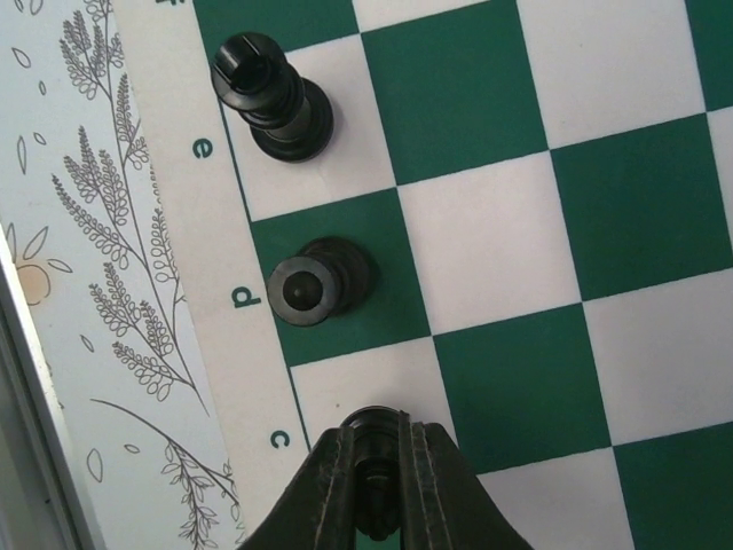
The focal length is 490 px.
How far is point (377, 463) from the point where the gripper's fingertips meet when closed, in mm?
3

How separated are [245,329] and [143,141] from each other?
0.174 ft

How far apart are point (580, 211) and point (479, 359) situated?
4.3 cm

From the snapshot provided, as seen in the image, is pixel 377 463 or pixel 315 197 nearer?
pixel 377 463

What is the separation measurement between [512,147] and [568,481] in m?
0.084

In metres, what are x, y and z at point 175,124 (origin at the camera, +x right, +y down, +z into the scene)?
(-0.047, -0.037, 0.121)

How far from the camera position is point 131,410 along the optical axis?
12.9 cm

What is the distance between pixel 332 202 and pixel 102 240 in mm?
60

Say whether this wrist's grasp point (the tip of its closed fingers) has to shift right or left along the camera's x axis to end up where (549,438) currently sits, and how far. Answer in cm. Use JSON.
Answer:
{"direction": "right", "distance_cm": 4.2}

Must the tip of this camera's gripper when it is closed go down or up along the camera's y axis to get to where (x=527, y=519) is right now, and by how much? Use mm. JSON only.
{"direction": "down", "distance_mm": 27}

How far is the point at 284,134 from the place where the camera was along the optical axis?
0.104 metres

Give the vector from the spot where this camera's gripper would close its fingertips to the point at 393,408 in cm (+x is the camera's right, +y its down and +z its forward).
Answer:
(0.3, -0.2, 2.7)

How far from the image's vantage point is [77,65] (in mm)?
123

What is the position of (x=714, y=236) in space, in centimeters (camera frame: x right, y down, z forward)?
(8.2, -0.9, 11.4)

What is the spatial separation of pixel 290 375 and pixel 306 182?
1.88 inches

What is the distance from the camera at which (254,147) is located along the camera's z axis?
12.0 cm

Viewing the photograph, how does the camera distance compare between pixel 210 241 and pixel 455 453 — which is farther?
pixel 210 241

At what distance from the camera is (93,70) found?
0.402ft

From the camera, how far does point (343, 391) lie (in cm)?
12.3

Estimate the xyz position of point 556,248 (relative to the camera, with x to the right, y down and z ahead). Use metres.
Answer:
(0.045, -0.006, 0.117)

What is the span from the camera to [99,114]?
0.405 ft

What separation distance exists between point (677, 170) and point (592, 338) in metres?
0.044

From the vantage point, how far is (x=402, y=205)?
11.8 cm

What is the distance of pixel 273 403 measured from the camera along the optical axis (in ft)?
0.408

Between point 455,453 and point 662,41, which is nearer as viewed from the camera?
point 455,453
